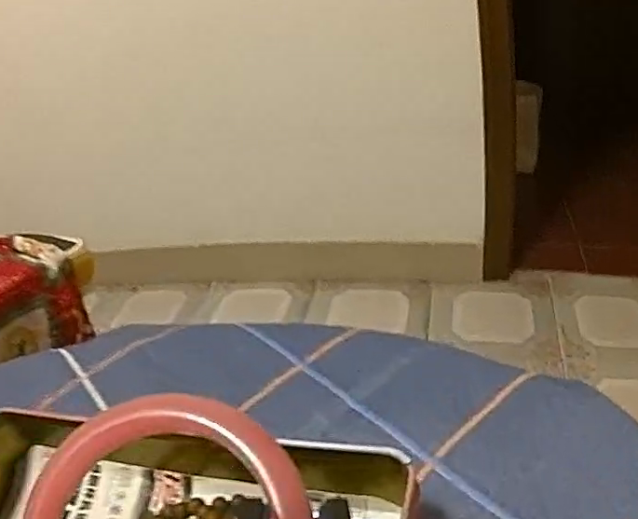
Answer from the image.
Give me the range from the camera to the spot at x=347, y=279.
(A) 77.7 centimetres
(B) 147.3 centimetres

B

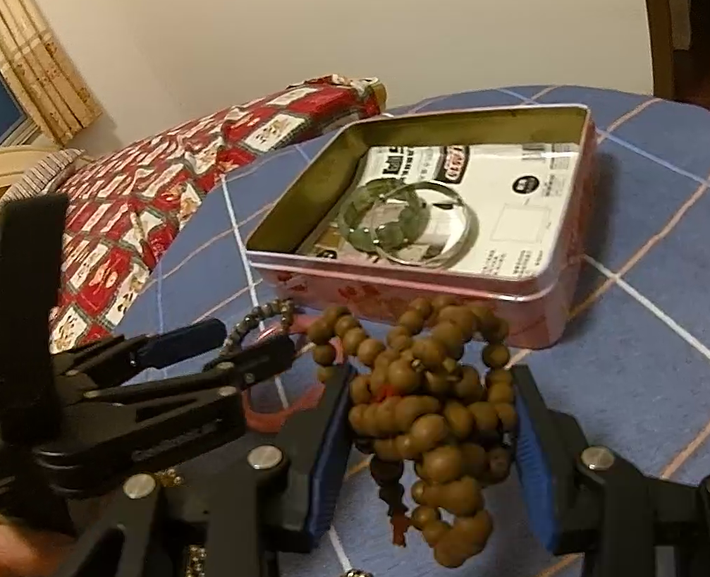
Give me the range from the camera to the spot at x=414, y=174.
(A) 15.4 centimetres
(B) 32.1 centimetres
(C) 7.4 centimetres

B

